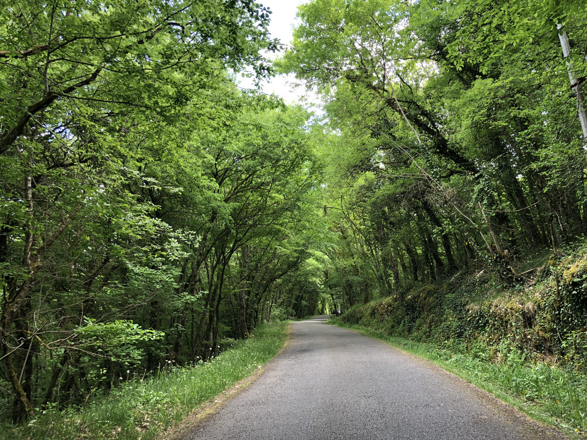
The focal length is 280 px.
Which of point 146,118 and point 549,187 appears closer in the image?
point 146,118

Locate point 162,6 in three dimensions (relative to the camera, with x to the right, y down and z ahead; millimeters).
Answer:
(-1700, -2770, 3578)

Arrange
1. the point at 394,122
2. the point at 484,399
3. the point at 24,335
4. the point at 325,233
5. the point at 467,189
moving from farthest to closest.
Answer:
the point at 325,233 > the point at 394,122 > the point at 467,189 > the point at 24,335 > the point at 484,399

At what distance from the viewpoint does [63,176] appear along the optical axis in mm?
4371

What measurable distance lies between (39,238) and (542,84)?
11151 millimetres

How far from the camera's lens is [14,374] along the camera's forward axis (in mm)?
5172

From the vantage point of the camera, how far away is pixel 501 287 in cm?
809

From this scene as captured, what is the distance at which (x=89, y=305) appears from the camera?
25.5 ft

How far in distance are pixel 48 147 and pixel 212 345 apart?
12.8 m

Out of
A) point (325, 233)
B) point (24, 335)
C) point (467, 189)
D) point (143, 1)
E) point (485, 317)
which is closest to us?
point (143, 1)

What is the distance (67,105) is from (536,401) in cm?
879

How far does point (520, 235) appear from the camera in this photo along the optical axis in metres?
9.79

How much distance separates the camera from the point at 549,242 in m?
8.32

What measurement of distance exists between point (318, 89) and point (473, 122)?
5602mm

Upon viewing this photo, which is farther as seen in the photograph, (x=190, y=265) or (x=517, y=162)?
(x=190, y=265)

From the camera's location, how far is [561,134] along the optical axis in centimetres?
588

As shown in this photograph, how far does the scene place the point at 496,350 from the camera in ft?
22.7

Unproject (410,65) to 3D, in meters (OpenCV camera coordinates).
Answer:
(4.02, -5.30, 9.48)

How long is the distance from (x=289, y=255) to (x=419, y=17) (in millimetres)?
14972

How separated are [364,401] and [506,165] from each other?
8.10 meters

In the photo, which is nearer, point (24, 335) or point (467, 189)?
point (24, 335)

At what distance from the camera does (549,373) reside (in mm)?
5027

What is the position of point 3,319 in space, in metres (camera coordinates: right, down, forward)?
(-4.87, 1.67, 4.63)
